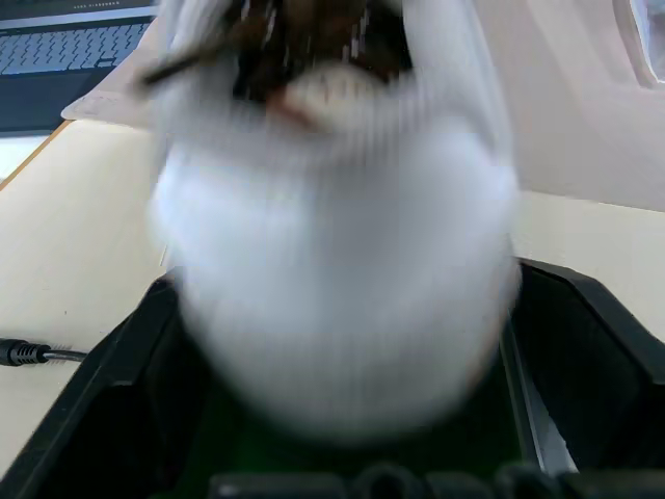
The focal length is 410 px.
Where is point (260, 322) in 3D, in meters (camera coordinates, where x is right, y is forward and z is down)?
(-0.010, 0.061, 0.011)

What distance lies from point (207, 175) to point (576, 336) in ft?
0.211

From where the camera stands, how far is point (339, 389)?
0.060 m

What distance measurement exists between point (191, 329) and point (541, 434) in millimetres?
67

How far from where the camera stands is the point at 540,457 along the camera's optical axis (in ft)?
0.245

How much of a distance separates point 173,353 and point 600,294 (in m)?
0.069

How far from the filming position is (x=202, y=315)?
6.5 cm

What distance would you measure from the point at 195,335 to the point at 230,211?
0.022 meters

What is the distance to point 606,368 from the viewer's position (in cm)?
6.2

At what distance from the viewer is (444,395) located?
0.229 ft

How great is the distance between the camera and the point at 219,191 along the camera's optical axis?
60 mm

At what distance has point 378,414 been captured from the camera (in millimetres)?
64

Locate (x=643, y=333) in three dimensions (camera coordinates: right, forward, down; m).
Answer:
(0.047, 0.061, 0.012)

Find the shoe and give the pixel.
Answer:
(334, 238)

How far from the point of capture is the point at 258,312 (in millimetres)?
60
